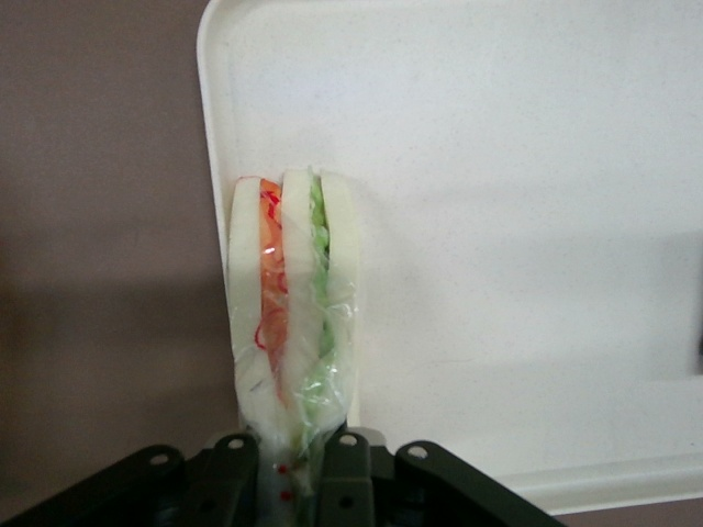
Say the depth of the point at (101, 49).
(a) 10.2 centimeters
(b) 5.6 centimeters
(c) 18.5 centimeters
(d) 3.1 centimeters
(c)
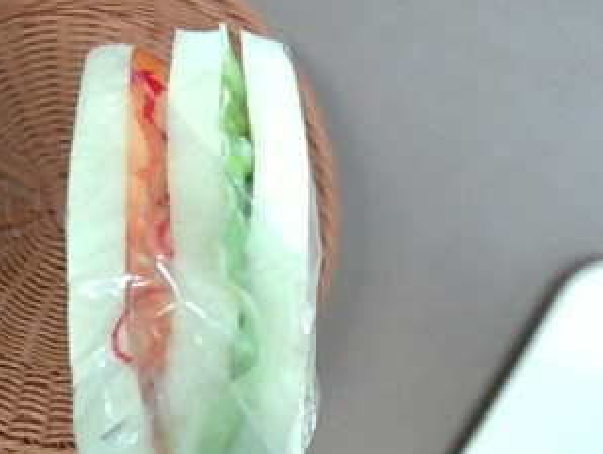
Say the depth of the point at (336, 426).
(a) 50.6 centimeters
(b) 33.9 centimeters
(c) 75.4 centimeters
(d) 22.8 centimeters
(a)
